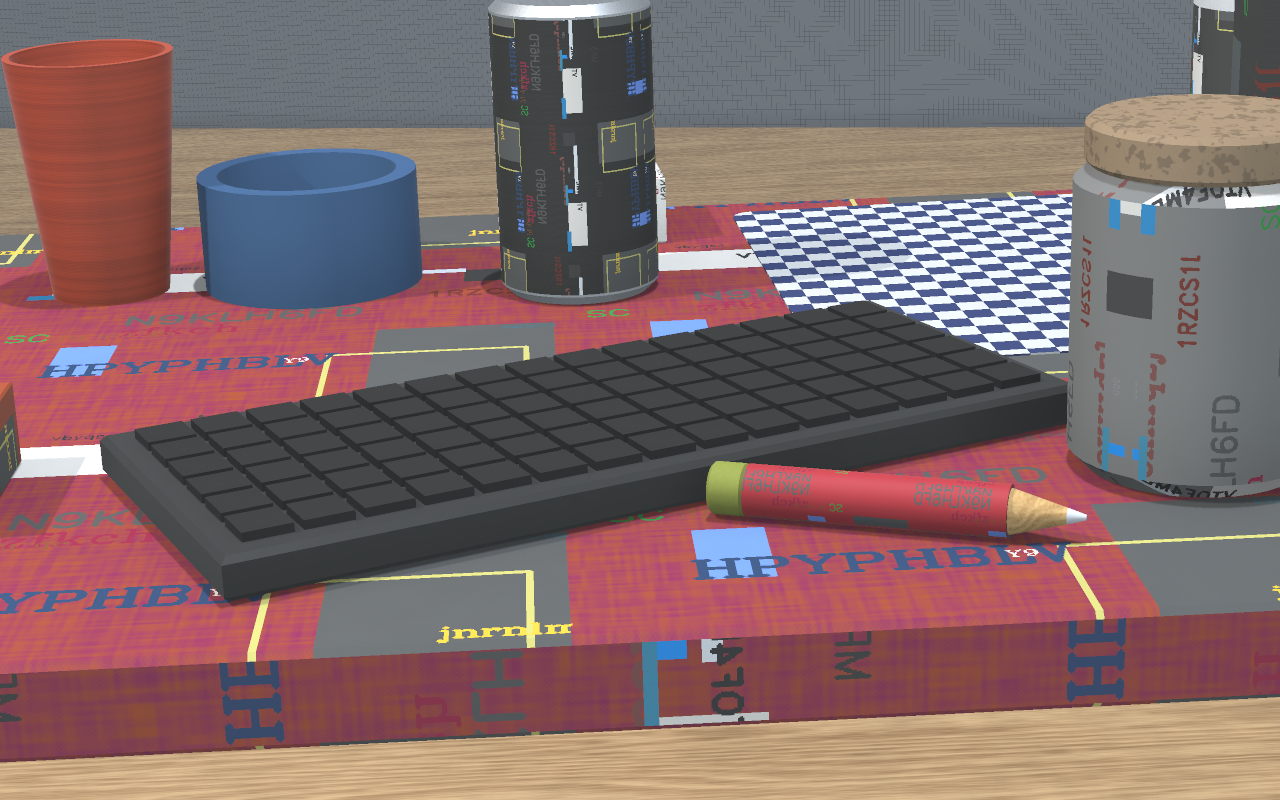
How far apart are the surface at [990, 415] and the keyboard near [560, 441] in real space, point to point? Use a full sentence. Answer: A straight line from the surface at [990, 415] to the keyboard near [560, 441] would be 145 mm long.
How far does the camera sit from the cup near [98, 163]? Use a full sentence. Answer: The camera is separated from the cup near [98, 163] by 967 mm.
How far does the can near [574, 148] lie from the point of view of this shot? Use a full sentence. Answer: The z-distance from the camera to the can near [574, 148] is 946 mm.
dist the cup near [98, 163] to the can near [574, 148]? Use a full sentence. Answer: Measured in 3D, the distance from the cup near [98, 163] to the can near [574, 148] is 196 mm.
